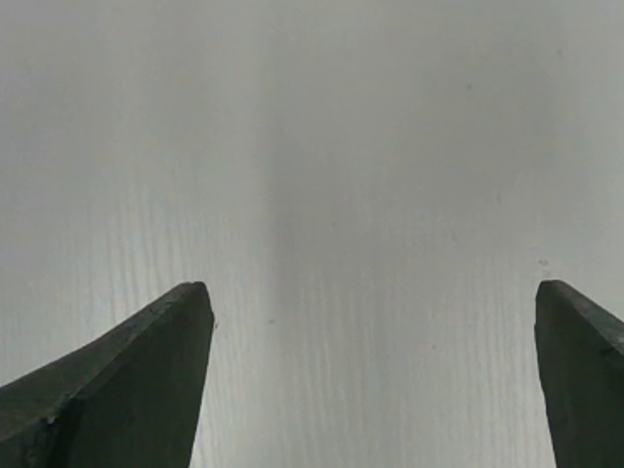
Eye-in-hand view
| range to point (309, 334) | 12.0 inches |
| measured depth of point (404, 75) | 11.9 inches |
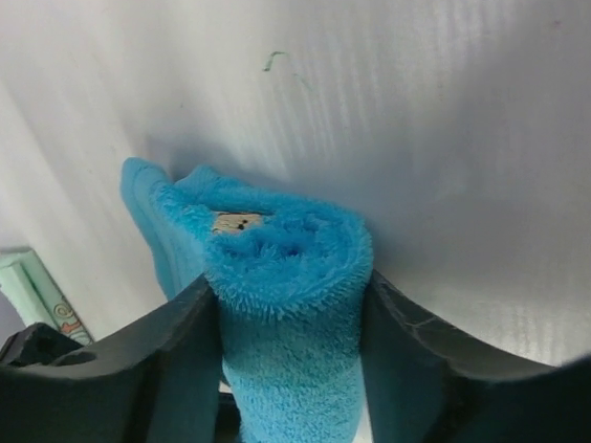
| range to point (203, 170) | 6.9 inches |
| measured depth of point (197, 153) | 7.1 inches |
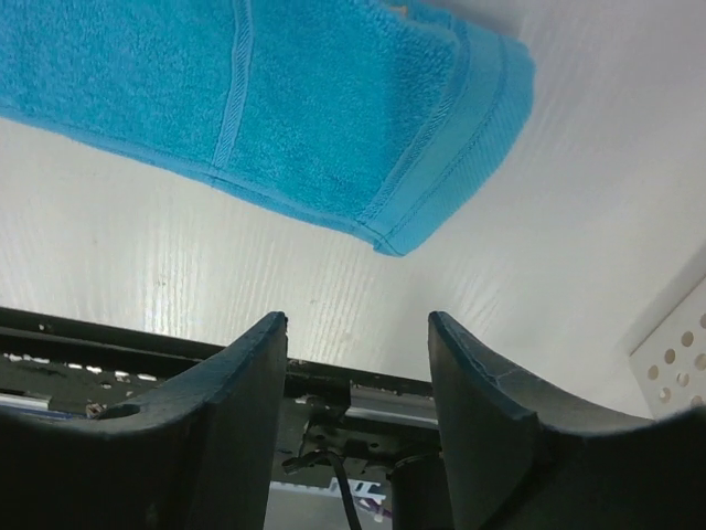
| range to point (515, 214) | 9.1 inches |
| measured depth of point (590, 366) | 11.8 inches |
